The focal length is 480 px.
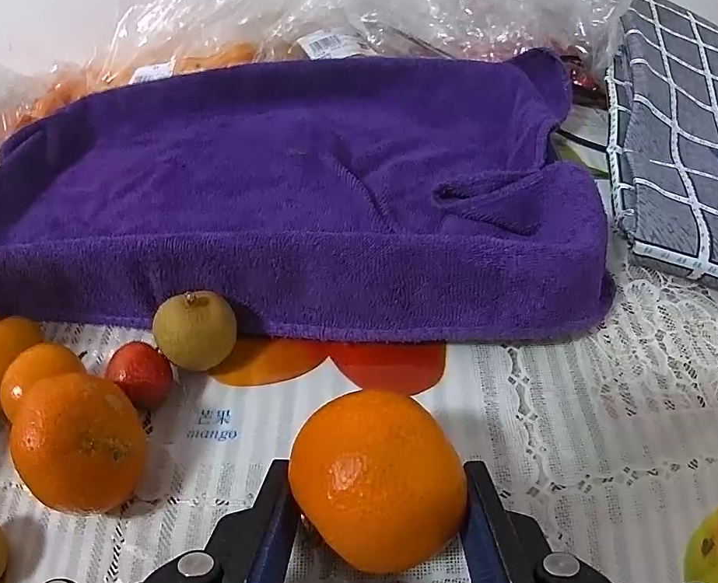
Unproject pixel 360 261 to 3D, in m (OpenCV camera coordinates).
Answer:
(0.000, -0.009, 0.143)

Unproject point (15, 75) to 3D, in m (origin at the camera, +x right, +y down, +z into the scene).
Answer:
(-0.329, -0.220, 0.341)

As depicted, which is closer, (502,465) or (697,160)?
(502,465)

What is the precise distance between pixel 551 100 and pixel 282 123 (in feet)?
0.547

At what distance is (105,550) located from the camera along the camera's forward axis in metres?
0.109

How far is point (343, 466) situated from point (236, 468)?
52mm

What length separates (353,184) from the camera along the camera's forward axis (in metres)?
0.216

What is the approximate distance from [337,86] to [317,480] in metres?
0.268

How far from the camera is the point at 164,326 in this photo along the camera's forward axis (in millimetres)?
143

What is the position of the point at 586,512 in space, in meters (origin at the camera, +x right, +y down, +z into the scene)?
(0.062, 0.058, 0.109)

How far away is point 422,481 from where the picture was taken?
8.9cm

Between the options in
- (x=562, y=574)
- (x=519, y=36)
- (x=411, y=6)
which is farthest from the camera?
(x=411, y=6)

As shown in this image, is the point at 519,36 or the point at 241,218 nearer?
the point at 241,218

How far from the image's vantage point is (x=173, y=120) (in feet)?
1.029

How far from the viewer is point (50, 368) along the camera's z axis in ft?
0.426

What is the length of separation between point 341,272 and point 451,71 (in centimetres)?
19.9

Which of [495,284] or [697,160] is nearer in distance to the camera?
[495,284]

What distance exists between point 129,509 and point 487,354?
0.405 ft

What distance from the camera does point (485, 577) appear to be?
7.3 cm

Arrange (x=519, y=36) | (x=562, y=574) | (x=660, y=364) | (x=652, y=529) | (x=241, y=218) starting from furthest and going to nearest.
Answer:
(x=519, y=36) → (x=241, y=218) → (x=660, y=364) → (x=652, y=529) → (x=562, y=574)

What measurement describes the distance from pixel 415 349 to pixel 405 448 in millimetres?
66

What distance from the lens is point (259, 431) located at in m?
0.138

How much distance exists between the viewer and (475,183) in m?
0.193
